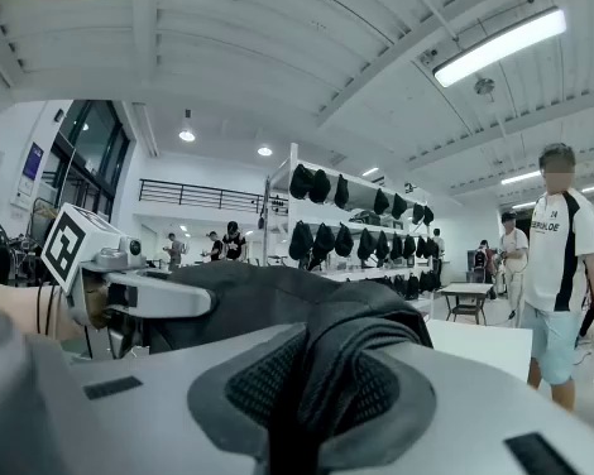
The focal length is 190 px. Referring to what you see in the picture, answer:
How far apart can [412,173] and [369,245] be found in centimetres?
271.7

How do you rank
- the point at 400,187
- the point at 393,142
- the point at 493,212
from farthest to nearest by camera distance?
the point at 493,212, the point at 400,187, the point at 393,142

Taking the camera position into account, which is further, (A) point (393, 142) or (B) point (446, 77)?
(A) point (393, 142)

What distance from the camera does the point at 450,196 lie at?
375.8cm

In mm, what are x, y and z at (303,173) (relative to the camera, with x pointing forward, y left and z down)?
(1277, -43, -442)

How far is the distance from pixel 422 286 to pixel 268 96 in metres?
2.78

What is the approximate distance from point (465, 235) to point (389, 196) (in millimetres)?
4121

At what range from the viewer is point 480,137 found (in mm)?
1768

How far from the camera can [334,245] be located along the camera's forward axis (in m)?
1.29

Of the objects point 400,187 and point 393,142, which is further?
point 400,187

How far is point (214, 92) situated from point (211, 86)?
95 millimetres

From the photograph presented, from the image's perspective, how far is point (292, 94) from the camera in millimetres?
1805

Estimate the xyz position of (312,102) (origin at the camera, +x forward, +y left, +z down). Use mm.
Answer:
(1917, -148, -1557)

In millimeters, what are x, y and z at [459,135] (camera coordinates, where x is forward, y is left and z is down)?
(2006, -2366, -1518)

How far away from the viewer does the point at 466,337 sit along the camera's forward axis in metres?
0.67

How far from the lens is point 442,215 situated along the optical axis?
446.3 centimetres

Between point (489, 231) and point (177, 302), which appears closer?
point (177, 302)

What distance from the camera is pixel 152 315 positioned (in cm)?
13.9

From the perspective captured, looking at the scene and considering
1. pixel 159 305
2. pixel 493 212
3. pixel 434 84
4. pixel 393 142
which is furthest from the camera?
pixel 493 212

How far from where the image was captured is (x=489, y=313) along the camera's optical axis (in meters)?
2.33

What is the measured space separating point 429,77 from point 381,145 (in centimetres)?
135.6

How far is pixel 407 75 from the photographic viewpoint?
1322mm

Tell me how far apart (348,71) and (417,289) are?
2.34m
